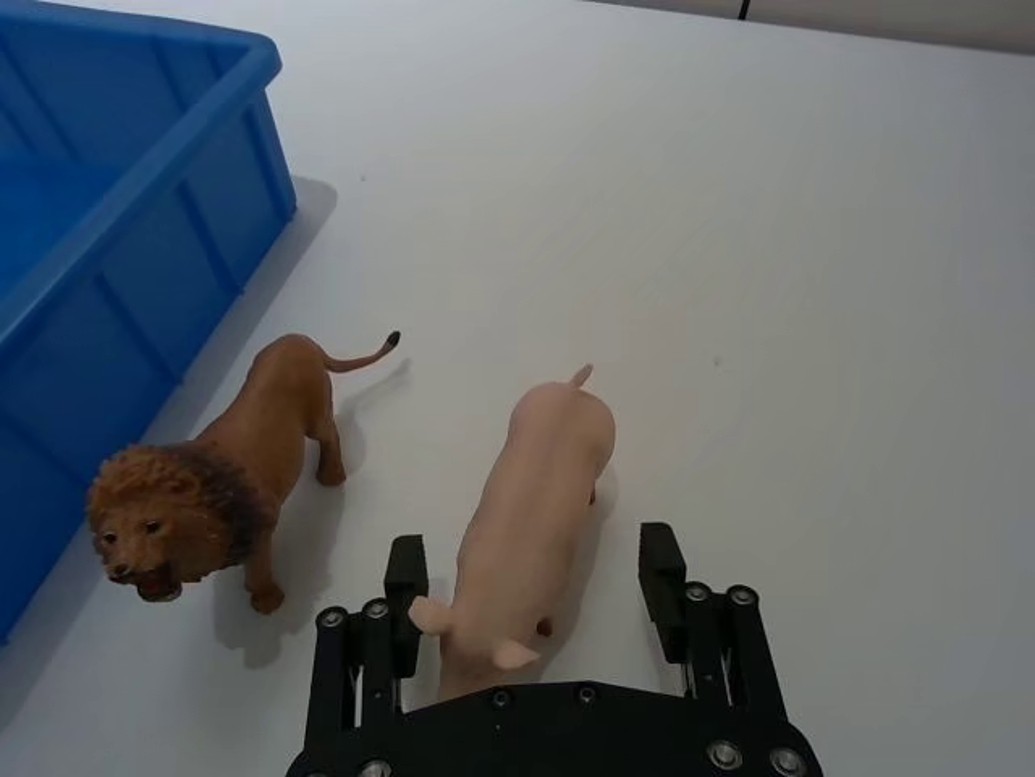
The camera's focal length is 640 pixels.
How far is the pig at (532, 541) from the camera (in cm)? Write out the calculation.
Physical size ≈ 2.9 cm
Opposite edges: (475, 512), (576, 563)
Size in the image = √((576 - 475)² + (563 - 512)²) = 113 px
Distance from the camera = focal length · physical size / size in the image = 640 · 2.9 / 113 = 16.4 cm
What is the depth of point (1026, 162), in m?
0.319
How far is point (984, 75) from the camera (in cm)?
36.9
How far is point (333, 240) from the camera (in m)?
0.281
